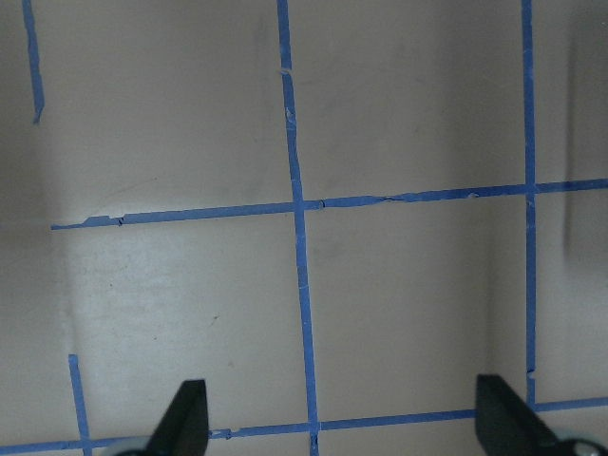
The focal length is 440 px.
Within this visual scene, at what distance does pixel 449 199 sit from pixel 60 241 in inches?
15.69

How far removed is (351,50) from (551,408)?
439 mm

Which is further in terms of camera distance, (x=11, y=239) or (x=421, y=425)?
(x=421, y=425)

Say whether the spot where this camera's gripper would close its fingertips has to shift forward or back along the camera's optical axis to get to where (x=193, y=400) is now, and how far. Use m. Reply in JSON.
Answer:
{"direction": "back", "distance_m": 0.029}

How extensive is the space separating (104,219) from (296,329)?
0.740 feet

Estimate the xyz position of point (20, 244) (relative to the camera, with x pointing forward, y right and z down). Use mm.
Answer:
(444, -294, 20)

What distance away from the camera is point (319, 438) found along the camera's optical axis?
1.571 feet

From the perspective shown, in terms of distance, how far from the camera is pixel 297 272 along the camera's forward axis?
1.492 ft

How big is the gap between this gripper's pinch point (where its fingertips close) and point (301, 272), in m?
0.296

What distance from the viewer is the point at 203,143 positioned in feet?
1.429

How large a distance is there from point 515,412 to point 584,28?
1.477ft

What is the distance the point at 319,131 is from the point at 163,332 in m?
0.263

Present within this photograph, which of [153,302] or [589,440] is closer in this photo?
[153,302]

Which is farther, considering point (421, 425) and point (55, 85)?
point (421, 425)

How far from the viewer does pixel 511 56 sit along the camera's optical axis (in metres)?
0.432

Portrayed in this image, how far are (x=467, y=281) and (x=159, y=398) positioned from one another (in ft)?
1.150

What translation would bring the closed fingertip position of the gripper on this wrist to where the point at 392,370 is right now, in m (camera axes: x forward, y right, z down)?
(0.311, 0.078, 0.096)

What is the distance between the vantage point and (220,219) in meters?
0.446

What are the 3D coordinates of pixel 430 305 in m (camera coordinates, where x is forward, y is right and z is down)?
(0.462, 0.128, 0.085)

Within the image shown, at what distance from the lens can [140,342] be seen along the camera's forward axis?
0.460 metres

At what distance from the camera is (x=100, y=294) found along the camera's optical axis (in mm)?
453

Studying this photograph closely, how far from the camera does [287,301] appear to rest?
0.459m

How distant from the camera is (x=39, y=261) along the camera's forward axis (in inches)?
17.59

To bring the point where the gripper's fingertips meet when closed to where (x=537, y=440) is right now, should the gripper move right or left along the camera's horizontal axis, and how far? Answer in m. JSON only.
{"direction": "right", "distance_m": 0.046}

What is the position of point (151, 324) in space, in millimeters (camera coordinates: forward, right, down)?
(458, -165, 104)
